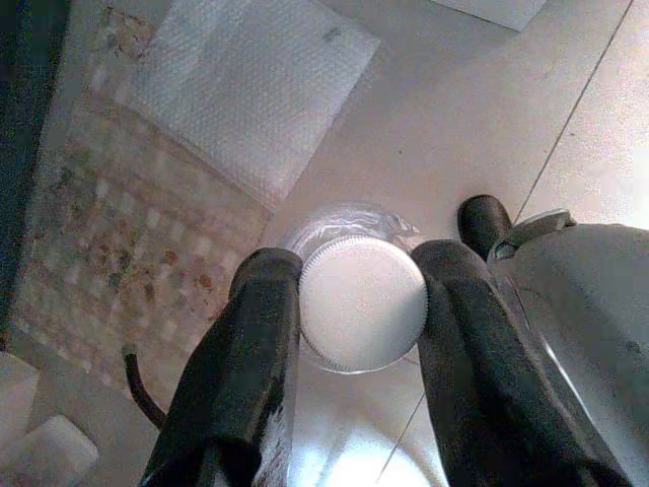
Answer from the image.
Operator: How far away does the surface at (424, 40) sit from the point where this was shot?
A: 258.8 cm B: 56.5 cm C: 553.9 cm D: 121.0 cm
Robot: B
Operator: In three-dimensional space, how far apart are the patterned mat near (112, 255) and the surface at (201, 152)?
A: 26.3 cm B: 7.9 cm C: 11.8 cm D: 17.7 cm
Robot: A
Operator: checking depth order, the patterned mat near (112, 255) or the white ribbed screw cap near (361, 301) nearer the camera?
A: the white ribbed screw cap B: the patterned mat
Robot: A
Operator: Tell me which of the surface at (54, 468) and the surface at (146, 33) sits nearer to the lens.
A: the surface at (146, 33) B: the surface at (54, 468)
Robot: A
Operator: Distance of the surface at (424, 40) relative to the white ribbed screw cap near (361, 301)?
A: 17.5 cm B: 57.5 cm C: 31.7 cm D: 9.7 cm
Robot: B
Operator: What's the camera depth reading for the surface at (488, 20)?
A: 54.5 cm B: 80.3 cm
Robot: A
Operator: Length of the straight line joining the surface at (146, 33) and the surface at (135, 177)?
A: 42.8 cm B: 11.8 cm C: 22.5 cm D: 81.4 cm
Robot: C
